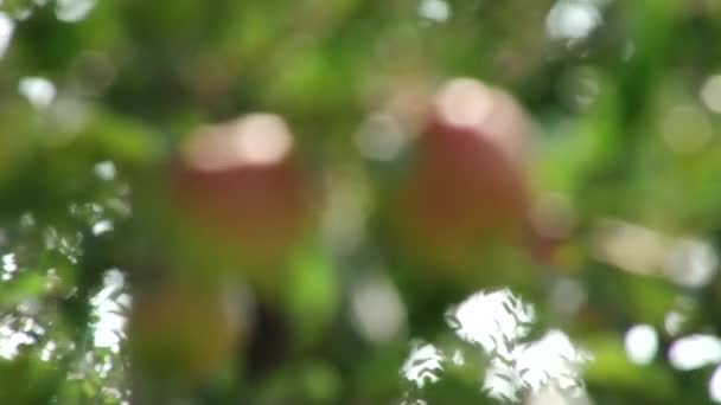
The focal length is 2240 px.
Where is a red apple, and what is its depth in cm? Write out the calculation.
Position in the image: (465, 175)
Edge pixels: (441, 263), (486, 85)
Size in pixels = sqrt((486 - 441)**2 + (263 - 85)**2) = 184 px
Actual size ~ 7.3 cm
Depth = focal length * actual size / size in pixels = 2240 * 7.3 / 184 = 88.9 cm
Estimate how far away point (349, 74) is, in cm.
93.0
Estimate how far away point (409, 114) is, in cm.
92.3
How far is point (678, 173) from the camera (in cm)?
98.0
